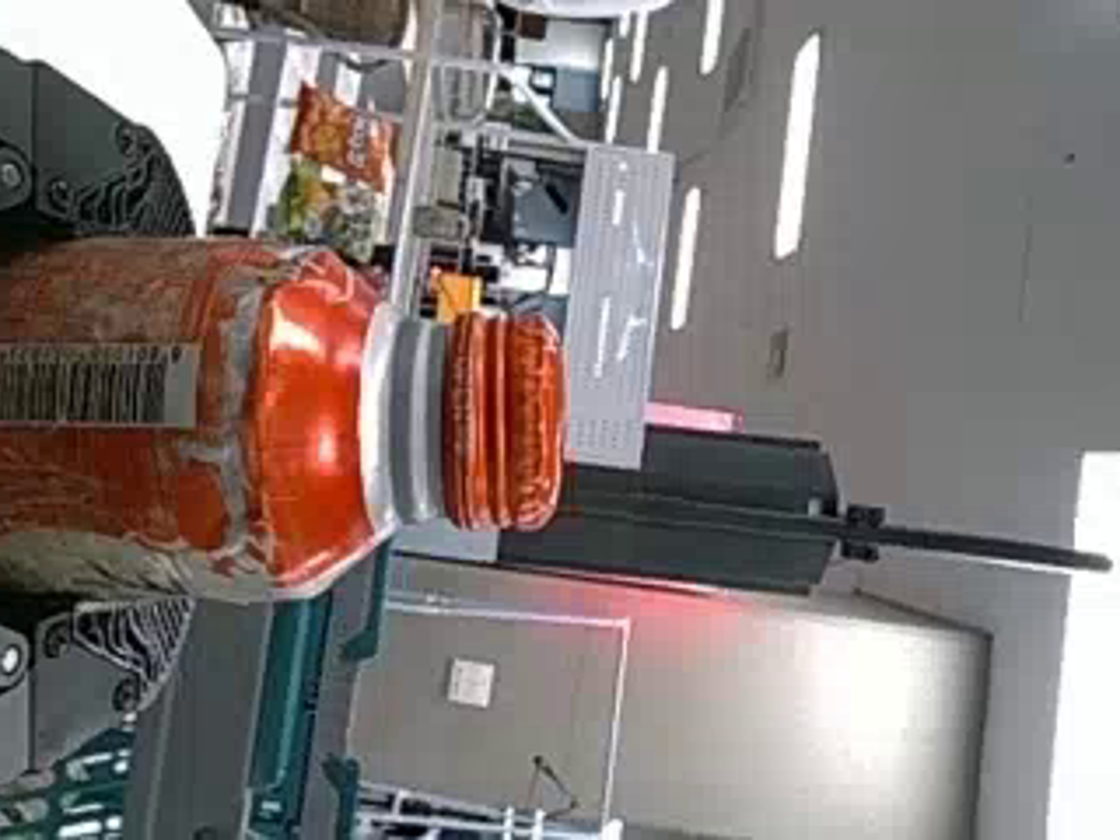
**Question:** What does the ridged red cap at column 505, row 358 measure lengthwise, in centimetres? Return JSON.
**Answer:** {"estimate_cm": 3.7}

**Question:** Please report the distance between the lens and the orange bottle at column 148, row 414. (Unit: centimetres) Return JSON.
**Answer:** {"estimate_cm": 12.1}

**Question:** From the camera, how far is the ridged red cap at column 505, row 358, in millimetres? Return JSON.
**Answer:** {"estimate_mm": 134}

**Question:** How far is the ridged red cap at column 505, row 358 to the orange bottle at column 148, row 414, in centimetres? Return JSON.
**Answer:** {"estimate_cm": 6.0}

